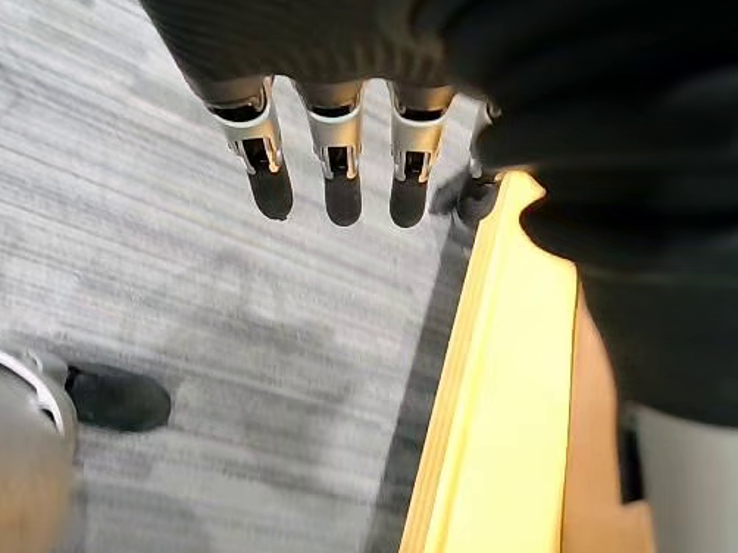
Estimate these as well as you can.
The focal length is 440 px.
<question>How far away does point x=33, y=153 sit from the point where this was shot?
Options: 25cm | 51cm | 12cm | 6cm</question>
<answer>51cm</answer>
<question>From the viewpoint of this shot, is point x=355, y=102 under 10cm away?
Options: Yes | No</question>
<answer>No</answer>
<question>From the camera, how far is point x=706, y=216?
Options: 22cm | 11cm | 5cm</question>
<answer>5cm</answer>
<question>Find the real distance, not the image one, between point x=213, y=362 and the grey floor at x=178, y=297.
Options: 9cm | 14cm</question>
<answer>9cm</answer>
